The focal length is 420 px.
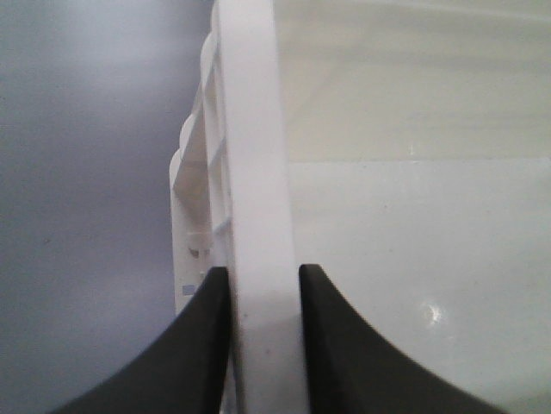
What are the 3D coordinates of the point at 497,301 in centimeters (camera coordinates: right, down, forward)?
(18.9, 9.2, 35.4)

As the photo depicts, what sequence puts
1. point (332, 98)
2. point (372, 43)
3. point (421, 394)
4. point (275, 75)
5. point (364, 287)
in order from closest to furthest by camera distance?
point (421, 394), point (275, 75), point (372, 43), point (332, 98), point (364, 287)

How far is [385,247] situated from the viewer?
340 millimetres

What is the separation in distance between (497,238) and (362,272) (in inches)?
5.18

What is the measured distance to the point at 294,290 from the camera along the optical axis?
101mm

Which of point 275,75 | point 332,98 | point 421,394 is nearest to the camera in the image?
point 421,394

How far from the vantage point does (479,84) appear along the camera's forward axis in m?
0.259

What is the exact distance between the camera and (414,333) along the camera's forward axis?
32.5cm

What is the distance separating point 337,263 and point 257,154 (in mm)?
235

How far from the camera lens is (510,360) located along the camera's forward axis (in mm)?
341

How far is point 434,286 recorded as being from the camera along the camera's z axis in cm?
34.1

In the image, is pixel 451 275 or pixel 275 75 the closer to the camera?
pixel 275 75

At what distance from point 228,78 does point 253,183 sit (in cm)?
3.0

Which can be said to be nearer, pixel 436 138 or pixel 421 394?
pixel 421 394

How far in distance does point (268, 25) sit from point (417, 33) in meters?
0.108

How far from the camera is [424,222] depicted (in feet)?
1.162

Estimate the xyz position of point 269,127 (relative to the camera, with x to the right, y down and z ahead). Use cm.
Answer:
(0.1, -1.6, 11.1)

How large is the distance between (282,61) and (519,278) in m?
0.300

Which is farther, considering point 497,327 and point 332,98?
point 497,327

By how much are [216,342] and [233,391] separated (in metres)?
0.019

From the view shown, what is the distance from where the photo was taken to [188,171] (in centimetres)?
26.4

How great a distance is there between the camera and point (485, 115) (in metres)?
0.310

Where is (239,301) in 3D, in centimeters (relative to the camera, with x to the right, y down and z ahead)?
(-0.6, 2.6, 9.7)
